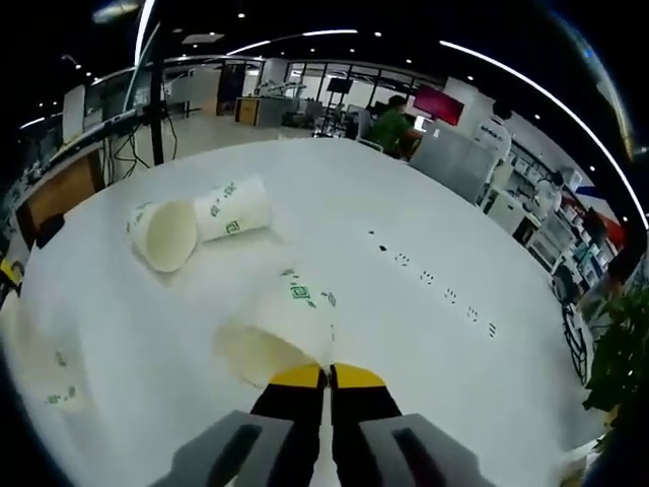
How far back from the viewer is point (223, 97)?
3.805 metres

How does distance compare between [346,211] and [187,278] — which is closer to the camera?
[187,278]

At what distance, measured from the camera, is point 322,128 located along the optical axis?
382.6 centimetres

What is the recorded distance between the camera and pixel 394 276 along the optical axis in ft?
0.825

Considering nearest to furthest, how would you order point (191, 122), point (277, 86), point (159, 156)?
point (159, 156)
point (277, 86)
point (191, 122)

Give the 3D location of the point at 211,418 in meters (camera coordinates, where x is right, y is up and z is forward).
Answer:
(-0.081, -0.113, 0.101)

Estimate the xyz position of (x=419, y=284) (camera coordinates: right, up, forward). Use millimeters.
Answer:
(119, -34, 251)

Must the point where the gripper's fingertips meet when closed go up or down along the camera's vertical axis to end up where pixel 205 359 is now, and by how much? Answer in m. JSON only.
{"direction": "down", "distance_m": 0.024}

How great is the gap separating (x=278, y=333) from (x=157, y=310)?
0.464ft

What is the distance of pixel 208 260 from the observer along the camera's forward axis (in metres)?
0.205

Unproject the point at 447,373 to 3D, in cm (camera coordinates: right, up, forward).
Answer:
(12.2, -11.7, 16.4)

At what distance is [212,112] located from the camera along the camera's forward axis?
4.013 meters

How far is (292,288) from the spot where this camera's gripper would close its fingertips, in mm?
49

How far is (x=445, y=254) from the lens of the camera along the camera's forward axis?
12.70 inches

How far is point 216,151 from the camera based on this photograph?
45.7 cm

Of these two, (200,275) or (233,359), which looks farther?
(200,275)

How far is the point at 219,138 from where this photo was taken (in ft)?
9.253

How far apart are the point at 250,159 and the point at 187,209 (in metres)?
0.314

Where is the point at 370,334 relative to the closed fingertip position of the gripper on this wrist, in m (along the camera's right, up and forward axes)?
(0.030, -0.016, 0.058)

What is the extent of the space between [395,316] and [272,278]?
13.3cm

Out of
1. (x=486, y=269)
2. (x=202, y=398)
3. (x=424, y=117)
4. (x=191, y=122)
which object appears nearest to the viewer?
(x=202, y=398)

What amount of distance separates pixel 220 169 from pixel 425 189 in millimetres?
556

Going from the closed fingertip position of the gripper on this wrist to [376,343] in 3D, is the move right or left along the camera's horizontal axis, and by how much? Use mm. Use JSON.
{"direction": "right", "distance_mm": 35}

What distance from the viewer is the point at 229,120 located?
4141 mm

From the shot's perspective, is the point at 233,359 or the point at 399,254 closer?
the point at 233,359

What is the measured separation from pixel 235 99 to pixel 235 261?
587.5 cm

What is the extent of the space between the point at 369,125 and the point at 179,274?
224.7 cm
